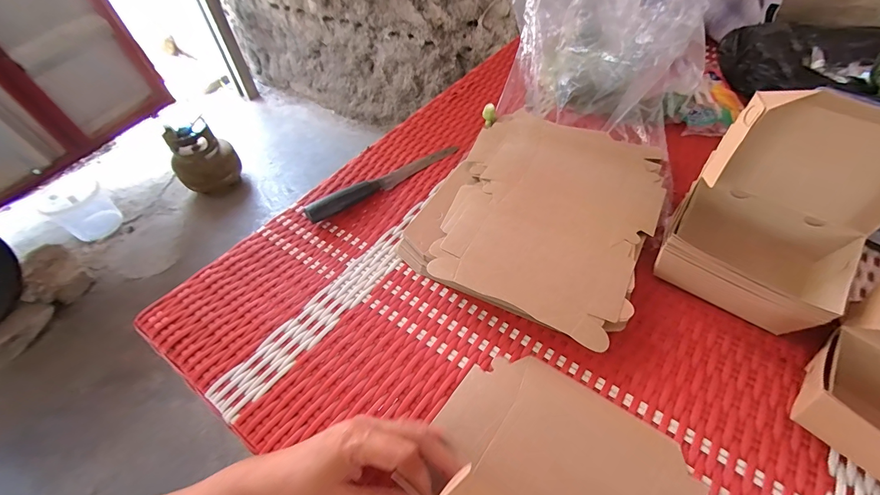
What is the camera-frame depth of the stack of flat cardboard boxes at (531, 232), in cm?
48.2
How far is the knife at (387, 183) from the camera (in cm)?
53.4
